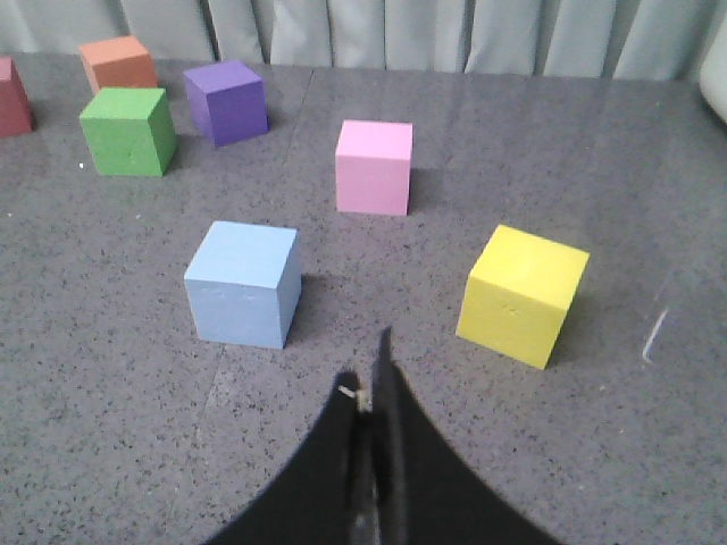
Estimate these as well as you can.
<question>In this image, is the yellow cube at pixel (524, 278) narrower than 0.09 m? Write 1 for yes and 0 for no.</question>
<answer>1</answer>
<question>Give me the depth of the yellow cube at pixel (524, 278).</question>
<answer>0.350 m</answer>
